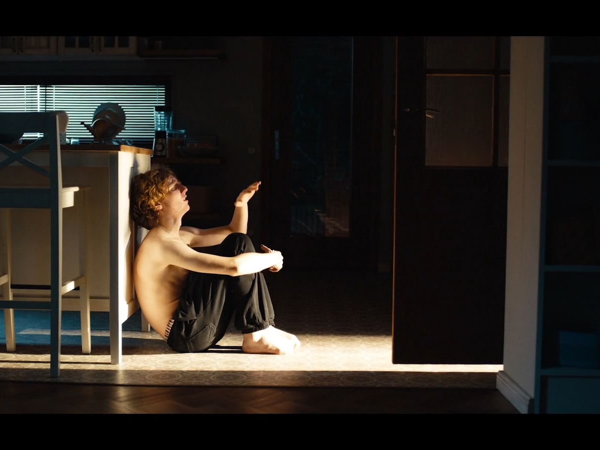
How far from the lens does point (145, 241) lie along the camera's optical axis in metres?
2.99

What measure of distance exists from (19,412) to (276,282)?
310 cm

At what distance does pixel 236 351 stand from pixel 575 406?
56.4 inches

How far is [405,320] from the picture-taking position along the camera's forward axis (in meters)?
2.91

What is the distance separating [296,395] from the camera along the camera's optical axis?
2463mm

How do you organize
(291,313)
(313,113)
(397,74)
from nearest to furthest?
(397,74) < (291,313) < (313,113)

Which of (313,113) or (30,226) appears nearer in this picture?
(30,226)

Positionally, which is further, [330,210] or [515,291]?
[330,210]

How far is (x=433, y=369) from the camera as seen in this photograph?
2.86m

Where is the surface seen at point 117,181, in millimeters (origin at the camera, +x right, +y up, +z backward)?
(-755, 181, -2818)

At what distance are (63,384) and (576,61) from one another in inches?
82.8

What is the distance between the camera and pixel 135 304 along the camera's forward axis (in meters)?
3.27

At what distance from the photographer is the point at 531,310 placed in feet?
7.58

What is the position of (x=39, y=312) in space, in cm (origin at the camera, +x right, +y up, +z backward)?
(-152, -51, -395)

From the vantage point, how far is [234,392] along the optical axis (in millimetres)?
2474

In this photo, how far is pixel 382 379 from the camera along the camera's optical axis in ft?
8.83

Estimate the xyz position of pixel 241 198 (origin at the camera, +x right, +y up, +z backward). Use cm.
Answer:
(-28, 13, -328)

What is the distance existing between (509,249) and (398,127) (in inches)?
26.3

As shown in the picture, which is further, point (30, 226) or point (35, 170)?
point (30, 226)

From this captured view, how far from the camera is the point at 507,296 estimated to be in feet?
8.51

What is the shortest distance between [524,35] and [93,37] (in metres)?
4.05

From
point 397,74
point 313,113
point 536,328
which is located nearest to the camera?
point 536,328

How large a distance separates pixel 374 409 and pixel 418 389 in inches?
12.6
